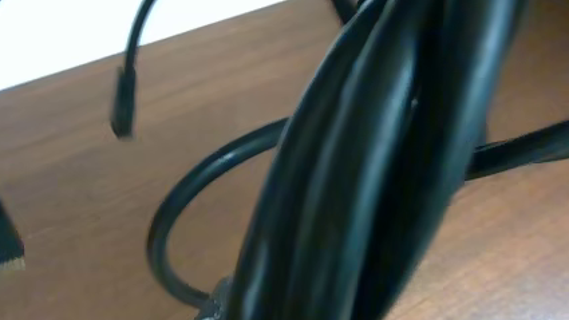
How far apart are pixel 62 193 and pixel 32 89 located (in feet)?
0.582

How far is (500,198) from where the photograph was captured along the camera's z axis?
527 mm

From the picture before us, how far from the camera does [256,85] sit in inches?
23.59

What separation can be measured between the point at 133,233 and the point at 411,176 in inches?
17.46

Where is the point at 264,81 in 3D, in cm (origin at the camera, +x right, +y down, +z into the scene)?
(-2.8, -11.1, 60.5)

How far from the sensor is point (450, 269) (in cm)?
47.1

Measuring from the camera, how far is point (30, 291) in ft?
1.384

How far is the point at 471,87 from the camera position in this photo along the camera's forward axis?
0.061 meters

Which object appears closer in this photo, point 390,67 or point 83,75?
point 390,67

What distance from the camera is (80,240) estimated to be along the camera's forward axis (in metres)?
0.455

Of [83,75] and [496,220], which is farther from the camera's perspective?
[83,75]

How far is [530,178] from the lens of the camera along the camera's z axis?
1.793 feet

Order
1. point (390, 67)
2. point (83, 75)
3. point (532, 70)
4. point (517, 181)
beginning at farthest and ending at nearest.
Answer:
point (532, 70)
point (83, 75)
point (517, 181)
point (390, 67)

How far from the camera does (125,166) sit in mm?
510

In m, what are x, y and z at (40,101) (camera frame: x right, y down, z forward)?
(-0.319, -0.077, 0.555)

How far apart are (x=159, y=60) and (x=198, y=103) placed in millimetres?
101

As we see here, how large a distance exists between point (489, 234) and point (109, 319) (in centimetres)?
41.3

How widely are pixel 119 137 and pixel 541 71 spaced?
614 millimetres

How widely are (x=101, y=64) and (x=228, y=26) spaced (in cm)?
19.7

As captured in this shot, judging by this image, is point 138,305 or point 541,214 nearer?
point 138,305

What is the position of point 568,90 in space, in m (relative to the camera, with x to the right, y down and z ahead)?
(0.416, -0.102, 0.642)

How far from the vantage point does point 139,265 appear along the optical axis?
0.446 m

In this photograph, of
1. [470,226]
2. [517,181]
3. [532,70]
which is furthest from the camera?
[532,70]
